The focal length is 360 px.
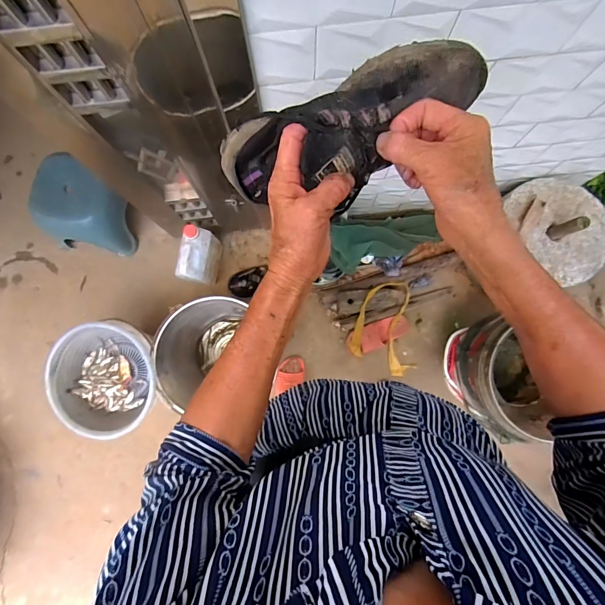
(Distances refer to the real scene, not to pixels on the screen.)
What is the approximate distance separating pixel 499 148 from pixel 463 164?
78.7 centimetres

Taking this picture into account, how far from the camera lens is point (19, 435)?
1179mm

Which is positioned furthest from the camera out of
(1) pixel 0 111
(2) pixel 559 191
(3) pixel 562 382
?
(1) pixel 0 111

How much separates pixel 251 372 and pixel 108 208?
97.5 cm

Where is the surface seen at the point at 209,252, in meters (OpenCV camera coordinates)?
(-0.288, -0.157, 1.122)

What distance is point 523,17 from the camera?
512mm

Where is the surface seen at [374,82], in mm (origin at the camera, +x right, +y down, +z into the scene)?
(54, -166, 272)

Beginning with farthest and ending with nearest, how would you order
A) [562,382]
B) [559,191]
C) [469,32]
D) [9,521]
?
[9,521], [559,191], [469,32], [562,382]

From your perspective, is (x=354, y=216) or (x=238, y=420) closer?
(x=238, y=420)

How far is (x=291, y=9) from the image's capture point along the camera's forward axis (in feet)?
1.501

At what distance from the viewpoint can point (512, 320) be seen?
28.3 cm

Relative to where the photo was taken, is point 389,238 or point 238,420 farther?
point 389,238

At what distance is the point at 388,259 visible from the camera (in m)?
1.171

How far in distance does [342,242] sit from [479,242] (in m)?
0.746

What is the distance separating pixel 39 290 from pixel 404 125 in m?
1.369

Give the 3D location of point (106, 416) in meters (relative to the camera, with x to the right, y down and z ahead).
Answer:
(-0.552, 0.321, 1.013)

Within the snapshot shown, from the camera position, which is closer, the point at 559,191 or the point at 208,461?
the point at 208,461

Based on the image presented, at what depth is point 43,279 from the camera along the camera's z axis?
1.234 m

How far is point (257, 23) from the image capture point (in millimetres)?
473

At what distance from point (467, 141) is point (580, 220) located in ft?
3.028

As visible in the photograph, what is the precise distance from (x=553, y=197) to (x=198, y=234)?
1014mm

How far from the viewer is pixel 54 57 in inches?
19.86

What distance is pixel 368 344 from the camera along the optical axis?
46.23 inches
